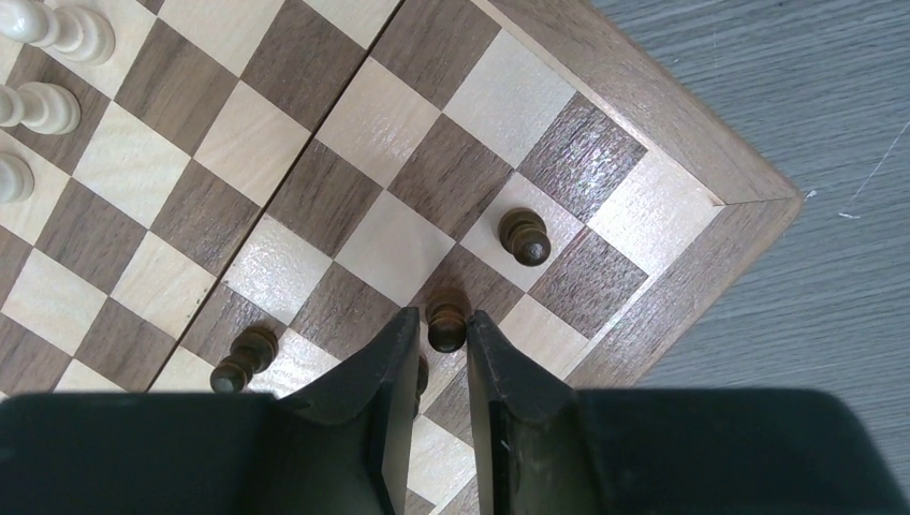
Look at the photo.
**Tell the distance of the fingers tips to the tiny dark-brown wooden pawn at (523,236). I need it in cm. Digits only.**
3.9

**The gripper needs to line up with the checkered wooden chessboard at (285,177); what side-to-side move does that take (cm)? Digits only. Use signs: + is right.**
-5.0

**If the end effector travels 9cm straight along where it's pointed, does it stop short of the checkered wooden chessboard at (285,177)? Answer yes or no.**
no

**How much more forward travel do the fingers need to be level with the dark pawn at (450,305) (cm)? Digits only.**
0.7

